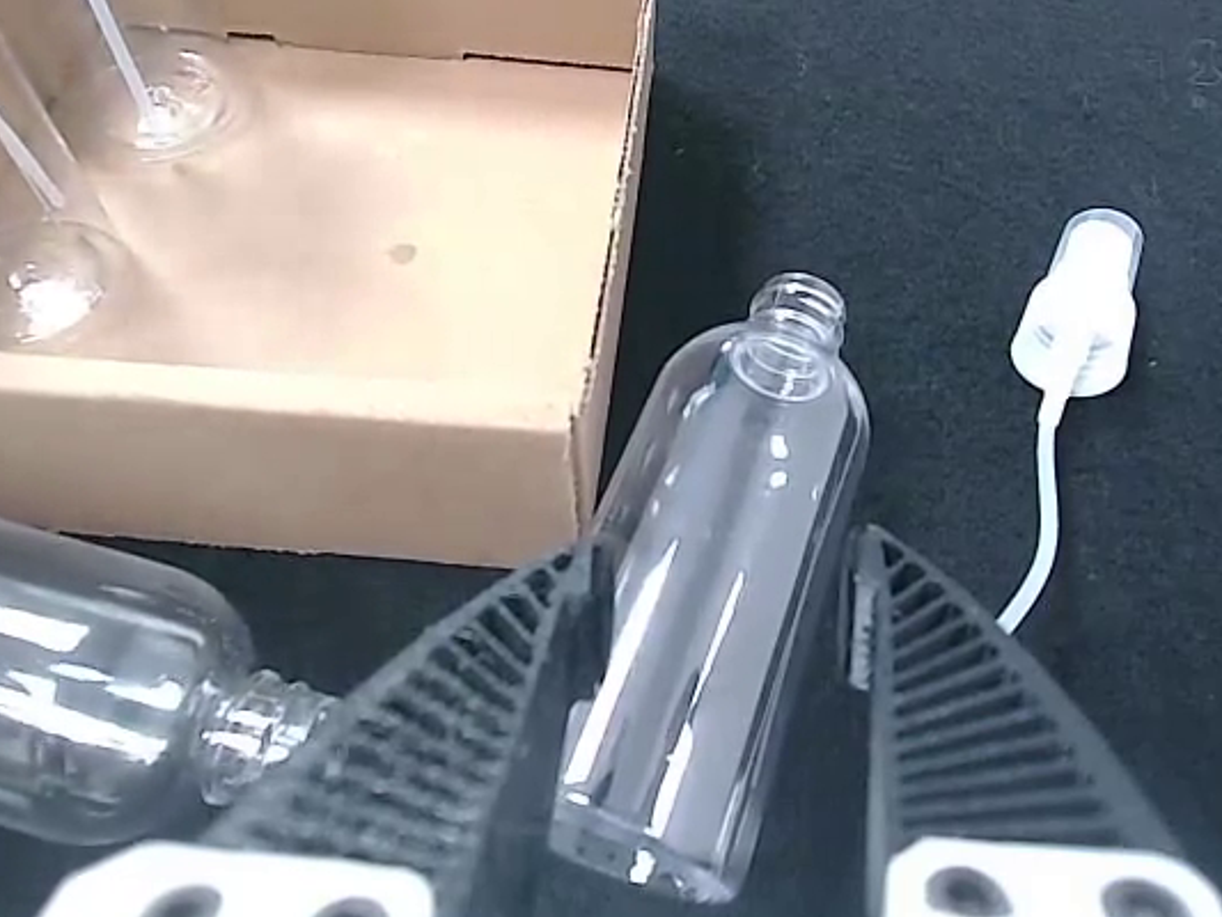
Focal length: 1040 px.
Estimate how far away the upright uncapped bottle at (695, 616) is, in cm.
18.3
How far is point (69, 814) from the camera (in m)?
0.144
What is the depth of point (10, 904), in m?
0.164
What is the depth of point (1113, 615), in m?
0.198
